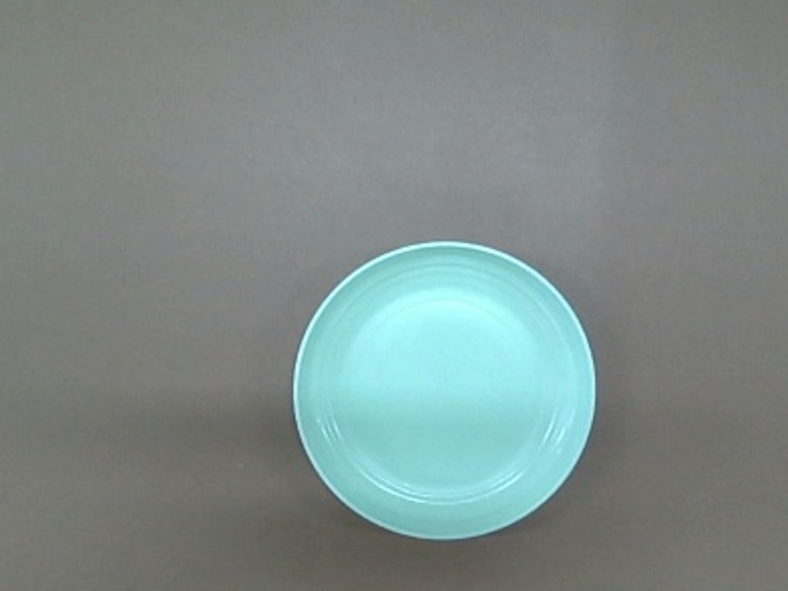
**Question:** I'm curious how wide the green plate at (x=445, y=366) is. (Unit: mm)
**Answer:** 197 mm

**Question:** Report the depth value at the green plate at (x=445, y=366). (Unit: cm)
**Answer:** 52.8 cm

